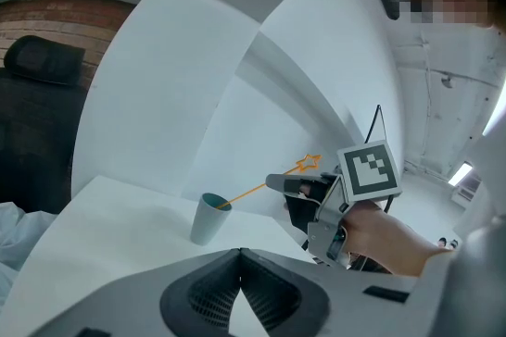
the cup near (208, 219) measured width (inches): 2.6
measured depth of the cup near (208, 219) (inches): 11.7
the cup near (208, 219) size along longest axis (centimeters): 12.9
